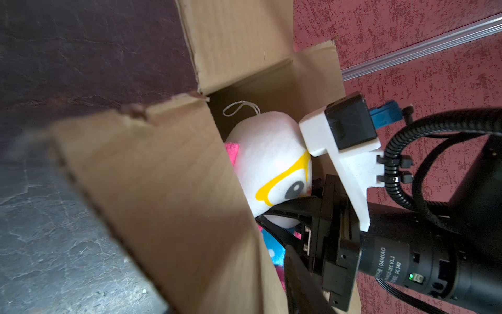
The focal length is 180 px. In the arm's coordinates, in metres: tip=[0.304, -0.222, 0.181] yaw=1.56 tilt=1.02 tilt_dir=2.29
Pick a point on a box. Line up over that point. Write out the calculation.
Box: pixel (208, 268)
Going straight down, the gripper lands at: (130, 218)
Offset right in the picture ≈ -0.042 m, after correcting for the viewing angle (in raw pixels, the point is right of the landing spot)
Offset up in the picture ≈ 0.015 m, after correcting for the viewing angle (in raw pixels, the point is below the landing spot)
Picture right, in the arm's axes = (cos(yaw), sin(yaw)) = (cos(1.56), sin(1.56)) = (0.011, 1.000)
Picture up, in the arm's axes = (-sin(yaw), cos(yaw)) = (-1.000, 0.011)
Move = offset right * picture right + offset up * picture up = -0.042 * (0.011, 1.000) + 0.015 * (-1.000, 0.011) = (-0.015, -0.042) m
New position = tip + move = (0.304, -0.222) + (-0.015, -0.042) = (0.289, -0.264) m
Length of the move = sqrt((-0.015)^2 + (-0.042)^2) = 0.045 m
Already lined up (within 0.02 m)? 0.045 >= 0.02, so no
